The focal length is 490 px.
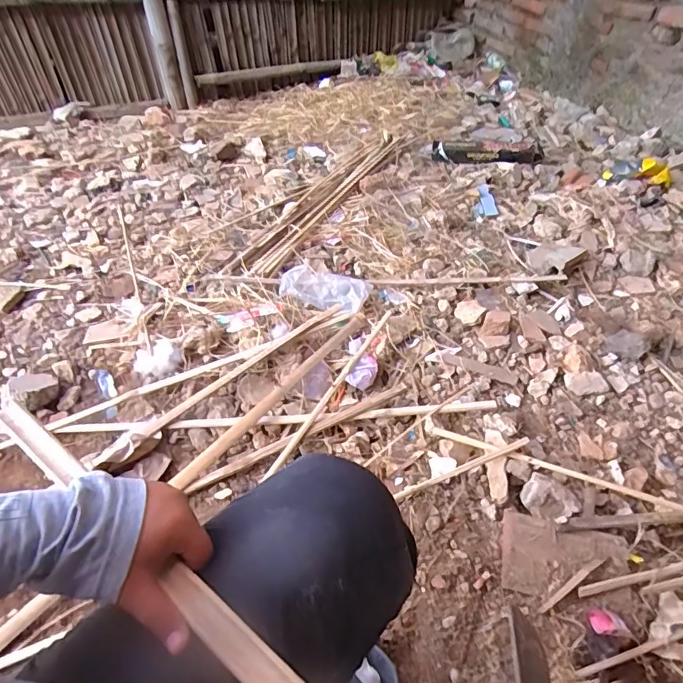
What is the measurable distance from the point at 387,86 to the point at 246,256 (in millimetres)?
1337

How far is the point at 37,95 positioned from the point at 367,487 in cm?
229.7

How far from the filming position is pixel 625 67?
73.63 inches

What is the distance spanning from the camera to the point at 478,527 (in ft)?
2.710

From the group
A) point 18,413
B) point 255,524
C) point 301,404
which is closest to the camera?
point 255,524

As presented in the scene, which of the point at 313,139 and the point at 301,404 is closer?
the point at 301,404

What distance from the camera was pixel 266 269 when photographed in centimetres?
126.7

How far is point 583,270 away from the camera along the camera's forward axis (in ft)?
4.345

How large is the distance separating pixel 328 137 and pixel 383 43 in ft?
3.249

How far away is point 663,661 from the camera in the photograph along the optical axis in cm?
70.3

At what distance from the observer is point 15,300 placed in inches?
46.84

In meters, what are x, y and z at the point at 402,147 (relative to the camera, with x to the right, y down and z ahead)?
(0.229, -0.729, 1.826)

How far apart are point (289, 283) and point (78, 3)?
5.651ft

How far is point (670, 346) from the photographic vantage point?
3.673ft

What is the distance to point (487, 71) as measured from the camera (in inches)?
88.53

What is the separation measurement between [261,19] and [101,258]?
1.765 meters

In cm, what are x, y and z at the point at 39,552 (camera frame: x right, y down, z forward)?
(-22.1, 15.5, 35.6)

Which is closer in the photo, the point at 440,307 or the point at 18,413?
the point at 18,413

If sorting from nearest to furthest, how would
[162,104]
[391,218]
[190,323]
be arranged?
[190,323] < [391,218] < [162,104]

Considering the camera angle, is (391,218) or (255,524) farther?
(391,218)

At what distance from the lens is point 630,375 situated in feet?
3.441

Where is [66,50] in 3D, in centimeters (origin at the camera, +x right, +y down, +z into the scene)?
(-112.5, -119.0, 199.0)

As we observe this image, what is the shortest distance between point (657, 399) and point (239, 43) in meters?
2.400
